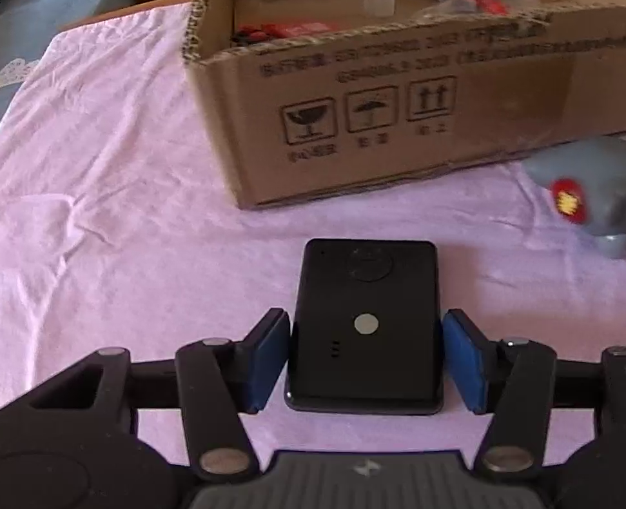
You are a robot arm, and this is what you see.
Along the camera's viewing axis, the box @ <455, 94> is 17 cm out.
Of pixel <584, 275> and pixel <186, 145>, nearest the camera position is pixel <584, 275>.
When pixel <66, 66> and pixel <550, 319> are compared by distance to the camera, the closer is pixel <550, 319>.
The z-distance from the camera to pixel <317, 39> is 15 cm.
